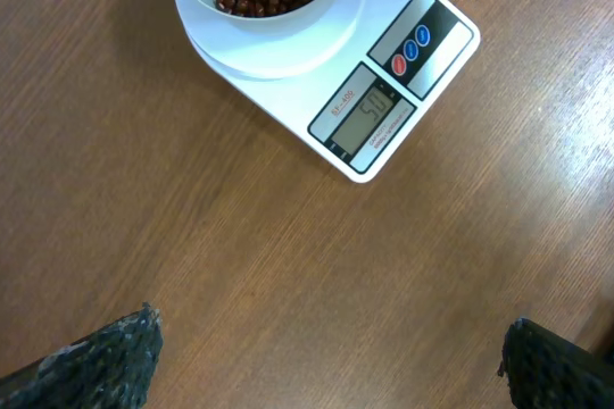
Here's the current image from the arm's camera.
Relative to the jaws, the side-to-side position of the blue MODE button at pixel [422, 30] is 65 mm right.
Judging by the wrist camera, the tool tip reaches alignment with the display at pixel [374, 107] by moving up.
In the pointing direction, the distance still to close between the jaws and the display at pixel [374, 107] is 215 mm.
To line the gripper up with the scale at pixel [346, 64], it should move 7 mm right and 46 mm up.
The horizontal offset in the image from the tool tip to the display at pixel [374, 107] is 28 mm right.
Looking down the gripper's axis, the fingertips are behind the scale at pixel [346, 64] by 227 mm.
